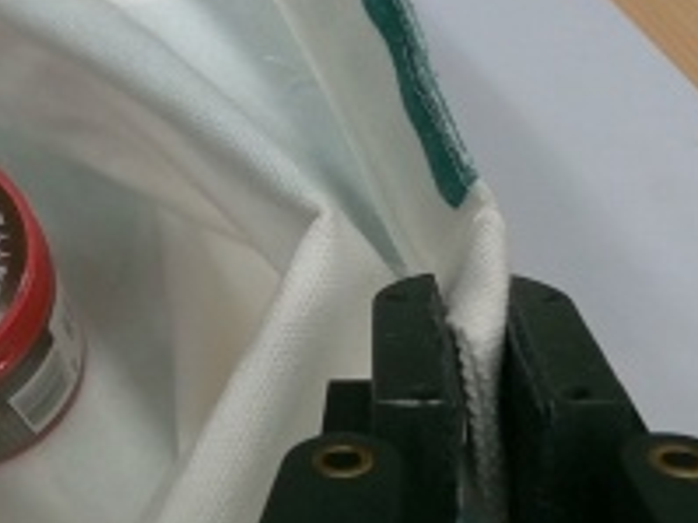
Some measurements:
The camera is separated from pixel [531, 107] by 13 inches.
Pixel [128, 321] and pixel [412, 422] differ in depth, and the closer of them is pixel [412, 422].
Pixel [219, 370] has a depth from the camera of 9 inches.
